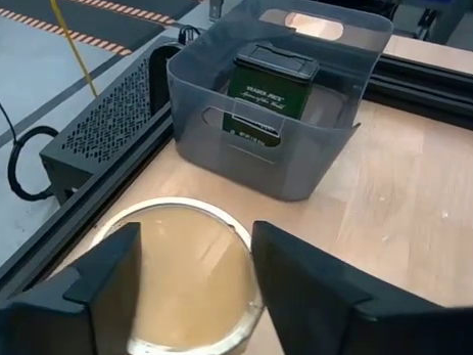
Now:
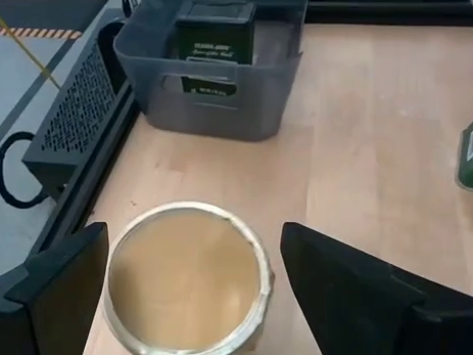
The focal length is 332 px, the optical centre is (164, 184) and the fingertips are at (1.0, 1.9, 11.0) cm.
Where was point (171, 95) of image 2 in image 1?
[208, 129]
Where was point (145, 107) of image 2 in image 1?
[179, 134]
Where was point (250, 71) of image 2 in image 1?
[299, 127]
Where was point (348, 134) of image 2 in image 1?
[383, 221]
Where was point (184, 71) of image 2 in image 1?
[230, 108]
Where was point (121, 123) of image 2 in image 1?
[150, 139]
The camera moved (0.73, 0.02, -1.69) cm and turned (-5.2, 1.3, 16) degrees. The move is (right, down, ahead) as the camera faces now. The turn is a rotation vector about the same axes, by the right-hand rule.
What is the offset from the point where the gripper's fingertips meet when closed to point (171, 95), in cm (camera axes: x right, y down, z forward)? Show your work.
In image 1: (208, 129)
Lens distortion: small
With the camera's turn undone = (208, 129) rotated by (5.2, -1.3, -16) degrees = (180, 89)
Disparity in x = 180 - 171 = 9 px, too small to triangulate
Depth ≈ 26.0 cm
Right of the camera = (x - centre x) * depth / focal length = (171 - 164) * 26.0 / 332 = 0.5 cm
Down from the camera = (y - centre y) * depth / focal length = (95 - 184) * 26.0 / 332 = -7.0 cm
Offset = (right, down, depth) - fingertips = (0.5, -7.0, 26.0) - (1.0, 1.9, 11.0) = (-0.5, -8.9, 15.0) cm
Between the fingers? no
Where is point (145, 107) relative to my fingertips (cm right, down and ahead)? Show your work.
In image 1: (179, 134)
Lens distortion: small
With the camera's turn undone = (179, 134) rotated by (5.2, -1.3, -16) degrees = (153, 102)
Disparity in x = 153 - 145 = 8 px, too small to triangulate
Depth ≈ 28.4 cm
Right of the camera = (x - centre x) * depth / focal length = (145 - 164) * 28.4 / 332 = -1.6 cm
Down from the camera = (y - centre y) * depth / focal length = (107 - 184) * 28.4 / 332 = -6.6 cm
Offset = (right, down, depth) - fingertips = (-1.6, -6.6, 28.4) - (1.0, 1.9, 11.0) = (-2.6, -8.5, 17.4) cm
Between the fingers? no
